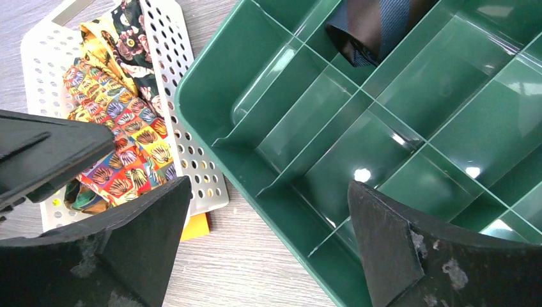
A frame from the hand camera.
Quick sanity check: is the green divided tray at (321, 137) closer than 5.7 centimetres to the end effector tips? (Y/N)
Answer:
N
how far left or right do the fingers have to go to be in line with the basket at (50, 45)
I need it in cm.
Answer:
28.6 centimetres to the left
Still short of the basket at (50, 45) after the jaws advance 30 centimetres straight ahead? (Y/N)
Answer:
N
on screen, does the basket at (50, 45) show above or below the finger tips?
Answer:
above
